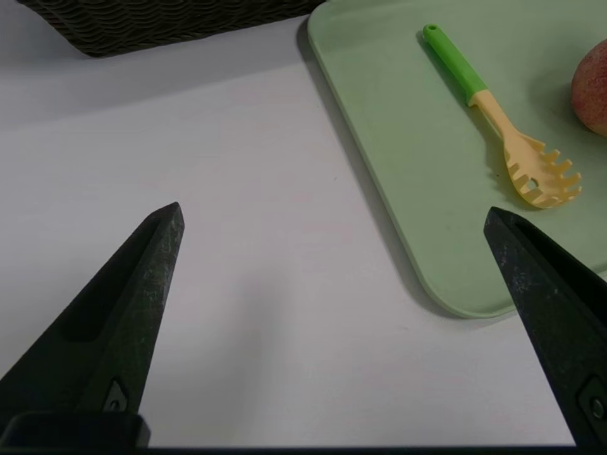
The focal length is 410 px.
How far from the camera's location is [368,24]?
332 millimetres

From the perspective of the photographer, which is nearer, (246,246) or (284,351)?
(284,351)

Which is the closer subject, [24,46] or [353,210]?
[353,210]

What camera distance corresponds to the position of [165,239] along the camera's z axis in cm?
10.9

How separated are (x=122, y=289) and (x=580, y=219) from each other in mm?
288

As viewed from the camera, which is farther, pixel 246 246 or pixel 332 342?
pixel 246 246

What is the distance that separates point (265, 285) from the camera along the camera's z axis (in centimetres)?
24.3

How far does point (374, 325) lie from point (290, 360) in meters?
0.052

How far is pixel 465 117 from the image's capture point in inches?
11.74

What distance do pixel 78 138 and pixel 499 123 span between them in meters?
0.290

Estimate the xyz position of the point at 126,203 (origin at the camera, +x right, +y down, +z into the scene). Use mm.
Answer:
(-114, -15, 260)

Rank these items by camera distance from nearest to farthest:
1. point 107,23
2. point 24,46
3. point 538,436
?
point 538,436, point 107,23, point 24,46

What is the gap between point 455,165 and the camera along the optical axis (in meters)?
0.281

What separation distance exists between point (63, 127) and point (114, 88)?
0.151ft

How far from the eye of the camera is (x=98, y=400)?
0.068 meters

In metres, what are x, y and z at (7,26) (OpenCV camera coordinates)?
(-0.232, -0.158, 0.317)

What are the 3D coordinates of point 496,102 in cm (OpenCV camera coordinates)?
(13.6, -8.9, 28.8)

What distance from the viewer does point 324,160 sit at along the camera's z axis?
28.1 cm

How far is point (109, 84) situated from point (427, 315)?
274 millimetres

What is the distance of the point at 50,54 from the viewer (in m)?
0.307

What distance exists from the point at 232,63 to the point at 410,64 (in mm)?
137

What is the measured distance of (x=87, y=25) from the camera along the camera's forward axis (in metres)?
0.274

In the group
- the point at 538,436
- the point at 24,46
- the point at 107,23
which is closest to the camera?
the point at 538,436
